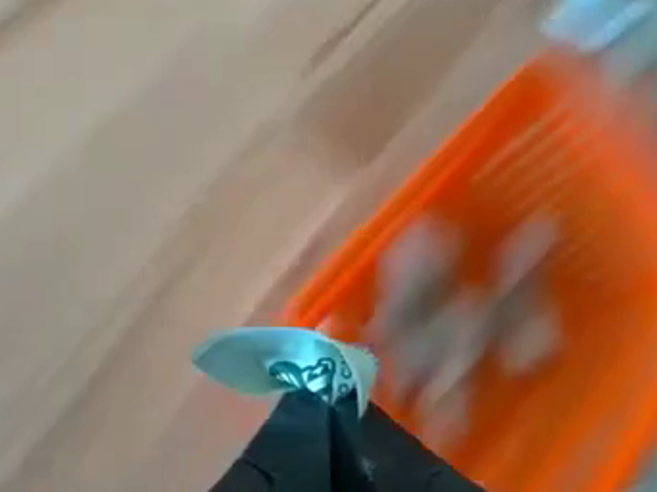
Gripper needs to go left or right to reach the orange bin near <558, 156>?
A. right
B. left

A

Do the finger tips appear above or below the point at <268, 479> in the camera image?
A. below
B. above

B

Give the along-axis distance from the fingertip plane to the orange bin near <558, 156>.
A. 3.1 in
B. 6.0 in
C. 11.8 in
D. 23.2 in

B

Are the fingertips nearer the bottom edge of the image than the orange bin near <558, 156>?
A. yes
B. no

A

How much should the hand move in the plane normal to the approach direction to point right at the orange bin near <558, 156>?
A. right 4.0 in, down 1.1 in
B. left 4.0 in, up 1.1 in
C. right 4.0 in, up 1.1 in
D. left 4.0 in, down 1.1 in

C

